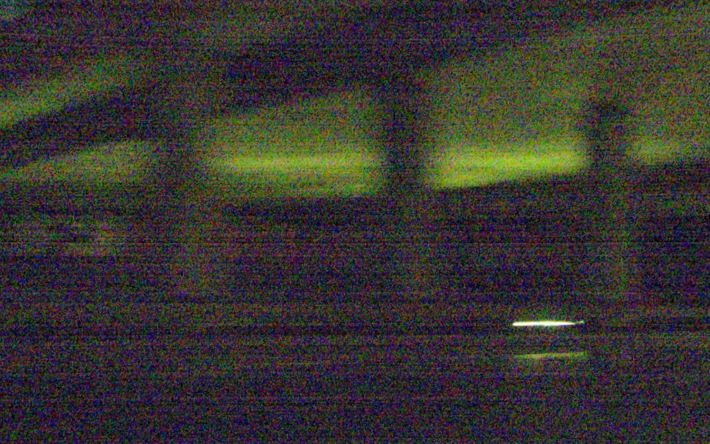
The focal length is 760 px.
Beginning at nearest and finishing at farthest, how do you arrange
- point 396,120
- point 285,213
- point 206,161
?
1. point 206,161
2. point 396,120
3. point 285,213

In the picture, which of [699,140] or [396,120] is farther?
[699,140]

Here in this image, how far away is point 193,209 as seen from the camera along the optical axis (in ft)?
34.5

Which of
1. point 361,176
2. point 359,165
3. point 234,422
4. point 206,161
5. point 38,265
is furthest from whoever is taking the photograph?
point 38,265

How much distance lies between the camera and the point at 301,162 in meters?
22.4

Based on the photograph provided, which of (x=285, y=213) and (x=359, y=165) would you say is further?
(x=285, y=213)

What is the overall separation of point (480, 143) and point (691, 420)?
11.9 m

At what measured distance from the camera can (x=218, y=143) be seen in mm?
11158

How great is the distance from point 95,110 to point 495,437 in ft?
39.9

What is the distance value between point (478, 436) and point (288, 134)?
37.1ft

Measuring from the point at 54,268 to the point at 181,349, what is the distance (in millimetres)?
24319

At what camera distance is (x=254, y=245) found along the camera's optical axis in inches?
1499

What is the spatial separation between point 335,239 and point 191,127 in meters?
30.1

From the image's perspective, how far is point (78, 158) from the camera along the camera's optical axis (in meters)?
20.0

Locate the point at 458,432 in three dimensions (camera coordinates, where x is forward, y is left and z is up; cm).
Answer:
(755, -104, -205)

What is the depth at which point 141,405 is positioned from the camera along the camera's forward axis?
8453mm

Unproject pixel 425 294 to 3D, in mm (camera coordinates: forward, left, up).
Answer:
(12360, -1160, -1144)

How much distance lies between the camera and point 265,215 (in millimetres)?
40139

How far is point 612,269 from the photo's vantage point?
14.8m

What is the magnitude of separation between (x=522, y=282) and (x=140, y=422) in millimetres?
37573

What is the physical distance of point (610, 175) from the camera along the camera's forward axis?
15.0m

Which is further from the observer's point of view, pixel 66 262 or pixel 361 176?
pixel 66 262

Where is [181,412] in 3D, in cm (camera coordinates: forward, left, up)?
(829, 194, -205)
